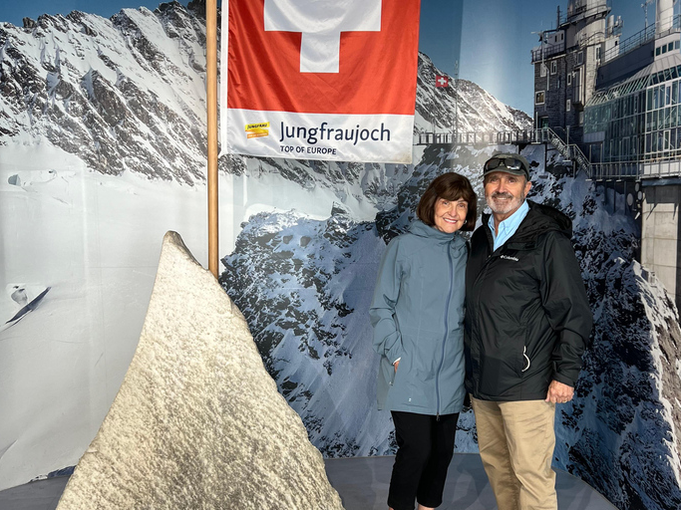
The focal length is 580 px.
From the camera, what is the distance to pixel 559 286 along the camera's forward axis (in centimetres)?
162

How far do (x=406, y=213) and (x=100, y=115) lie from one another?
58.2 inches

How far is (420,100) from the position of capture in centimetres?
285

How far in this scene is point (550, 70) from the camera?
2692mm

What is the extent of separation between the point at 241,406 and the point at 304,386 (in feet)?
3.48

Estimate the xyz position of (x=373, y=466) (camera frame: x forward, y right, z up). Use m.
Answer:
(2.76, 0.16, -1.01)

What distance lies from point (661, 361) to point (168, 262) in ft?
5.81

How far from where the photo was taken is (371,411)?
2.91 meters

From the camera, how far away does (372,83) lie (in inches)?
101

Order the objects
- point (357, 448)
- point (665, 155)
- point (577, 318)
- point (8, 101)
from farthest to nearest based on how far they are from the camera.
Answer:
point (357, 448)
point (8, 101)
point (665, 155)
point (577, 318)

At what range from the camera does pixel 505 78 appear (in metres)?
2.79

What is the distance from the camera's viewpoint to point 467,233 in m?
2.97

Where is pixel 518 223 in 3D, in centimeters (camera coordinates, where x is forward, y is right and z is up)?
(174, 54, 9)

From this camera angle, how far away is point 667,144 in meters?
2.02

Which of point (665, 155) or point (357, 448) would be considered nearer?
point (665, 155)

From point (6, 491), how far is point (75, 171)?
4.55 ft

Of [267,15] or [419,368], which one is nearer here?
[419,368]

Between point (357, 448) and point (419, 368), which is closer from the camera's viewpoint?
point (419, 368)

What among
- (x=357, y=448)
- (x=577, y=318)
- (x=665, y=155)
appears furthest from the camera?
(x=357, y=448)

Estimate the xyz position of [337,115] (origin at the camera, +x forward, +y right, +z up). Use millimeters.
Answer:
(2573, -13, 623)

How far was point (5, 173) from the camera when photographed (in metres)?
2.45

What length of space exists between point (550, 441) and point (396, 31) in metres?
1.79

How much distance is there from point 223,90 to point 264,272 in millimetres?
860
